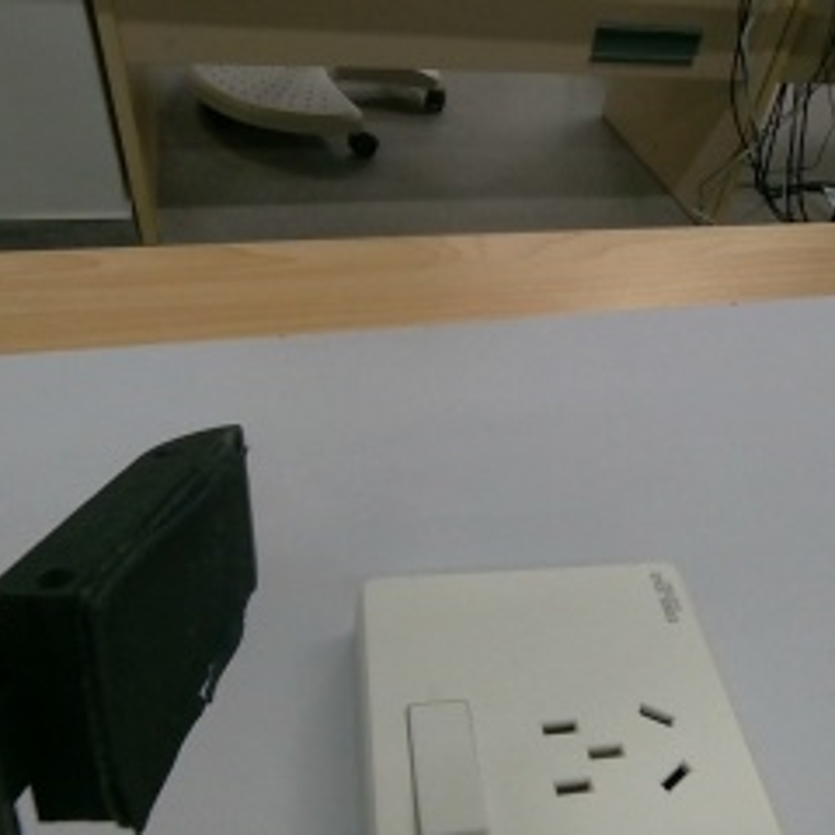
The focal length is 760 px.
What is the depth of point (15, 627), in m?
0.060
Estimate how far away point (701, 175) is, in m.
1.677
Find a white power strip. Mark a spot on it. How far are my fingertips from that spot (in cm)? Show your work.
Where the fingertips would meet: at (541, 468), depth ≈ 11.4 cm
White power strip: at (551, 721), depth ≈ 16.9 cm
Ahead = object depth − fingertip depth = 16.9 − 11.4 = 5.5 cm
Right of the fingertips ≈ 0.7 cm
Down from the fingertips ≈ 6.1 cm
Distance = √(ahead² + right² + down²) = √(5.5² + 0.7² + 6.1²) = 8.2 cm
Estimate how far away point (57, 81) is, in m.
1.121
